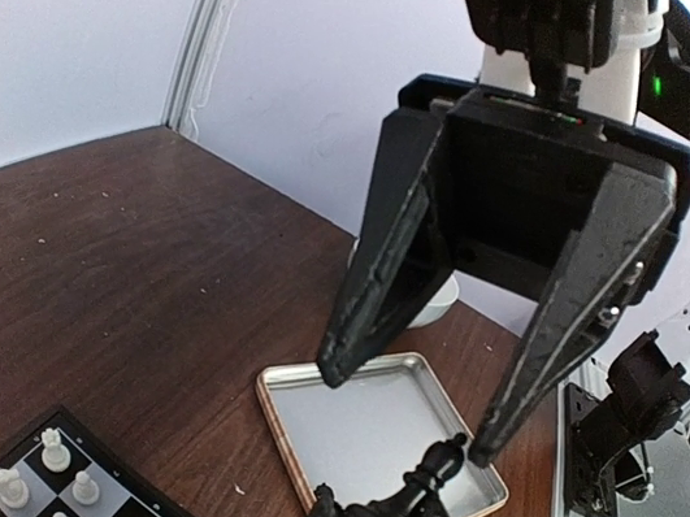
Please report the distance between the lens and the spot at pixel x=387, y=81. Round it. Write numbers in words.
Twenty-two inches
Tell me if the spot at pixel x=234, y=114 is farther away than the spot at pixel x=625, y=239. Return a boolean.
True
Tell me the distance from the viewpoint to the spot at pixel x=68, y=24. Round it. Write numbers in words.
Seventeen inches
